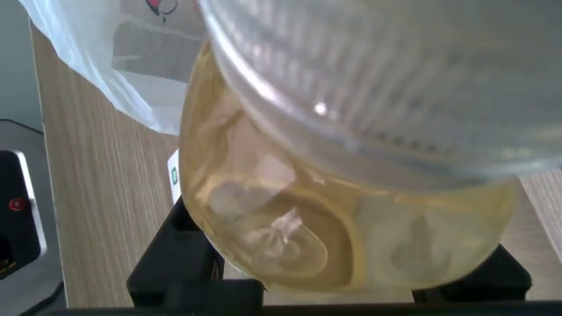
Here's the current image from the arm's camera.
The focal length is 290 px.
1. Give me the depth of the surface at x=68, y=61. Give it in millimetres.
about 234 mm
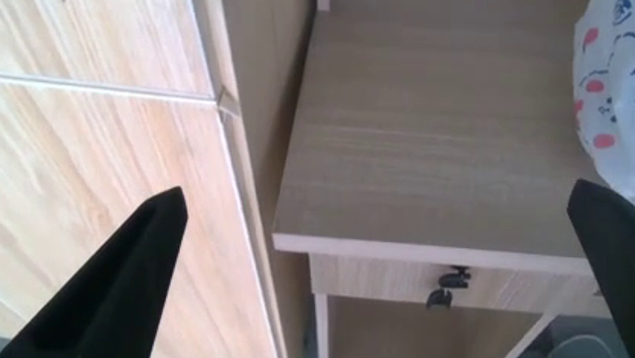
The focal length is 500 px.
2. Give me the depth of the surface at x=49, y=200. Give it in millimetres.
about 539 mm
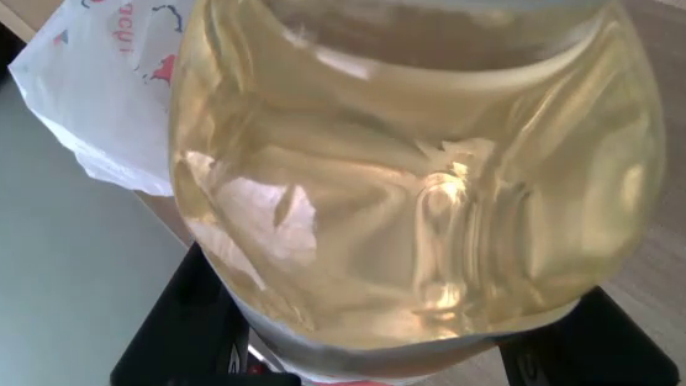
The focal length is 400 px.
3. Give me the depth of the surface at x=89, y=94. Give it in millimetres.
about 323 mm
